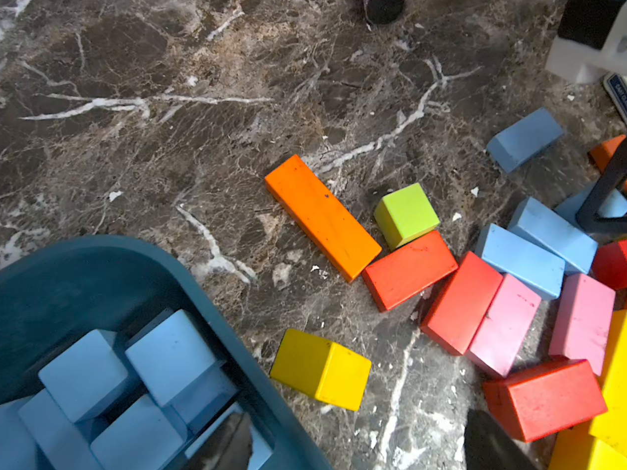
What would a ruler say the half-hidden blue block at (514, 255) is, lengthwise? 6.5 centimeters
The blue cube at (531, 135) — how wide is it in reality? 2.9 centimeters
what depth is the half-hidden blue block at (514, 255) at 23.9 centimeters
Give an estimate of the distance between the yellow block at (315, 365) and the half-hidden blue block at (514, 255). 15.6 centimeters
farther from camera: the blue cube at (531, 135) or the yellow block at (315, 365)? The blue cube
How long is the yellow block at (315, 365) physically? 5.7 centimeters
